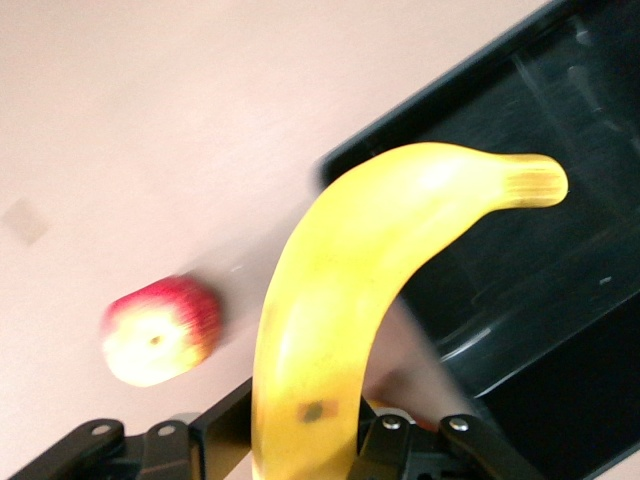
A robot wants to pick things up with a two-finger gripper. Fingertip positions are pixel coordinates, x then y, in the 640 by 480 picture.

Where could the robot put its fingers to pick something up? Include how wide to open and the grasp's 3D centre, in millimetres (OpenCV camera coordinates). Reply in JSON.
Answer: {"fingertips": [[125, 275], [222, 360]], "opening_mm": 87, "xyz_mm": [-101, 51, 264]}

